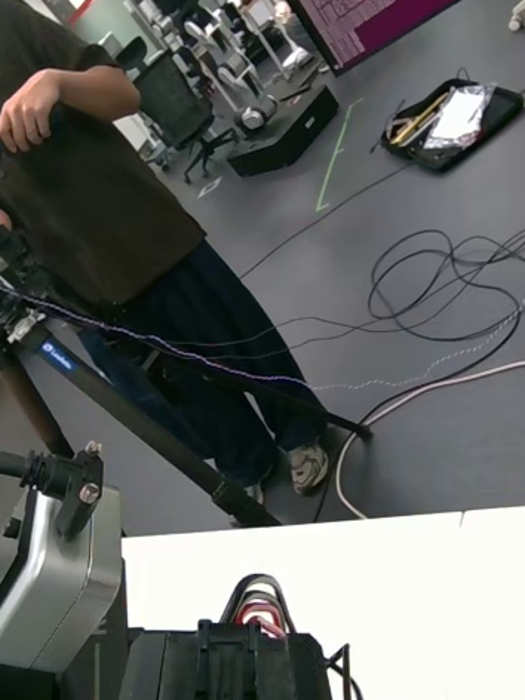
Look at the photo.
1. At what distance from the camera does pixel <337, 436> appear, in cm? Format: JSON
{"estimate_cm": 179.1}
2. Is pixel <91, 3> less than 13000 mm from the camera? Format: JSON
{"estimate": true}
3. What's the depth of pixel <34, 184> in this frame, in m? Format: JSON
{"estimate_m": 1.163}
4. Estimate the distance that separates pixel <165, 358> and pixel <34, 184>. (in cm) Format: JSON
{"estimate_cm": 48.7}
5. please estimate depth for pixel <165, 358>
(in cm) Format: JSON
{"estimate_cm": 99.1}
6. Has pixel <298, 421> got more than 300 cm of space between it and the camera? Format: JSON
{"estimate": false}
